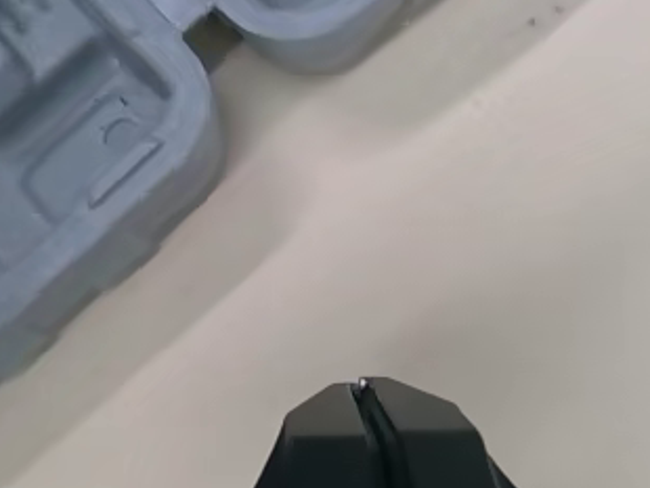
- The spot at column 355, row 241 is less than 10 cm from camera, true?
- no
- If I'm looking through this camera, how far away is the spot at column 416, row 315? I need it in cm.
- about 14.7 cm
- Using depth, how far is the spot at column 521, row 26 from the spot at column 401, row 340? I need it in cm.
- about 6.3 cm
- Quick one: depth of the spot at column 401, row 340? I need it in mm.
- about 146 mm
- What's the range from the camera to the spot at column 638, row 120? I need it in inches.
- about 5.9 in
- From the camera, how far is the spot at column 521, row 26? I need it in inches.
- about 6.3 in
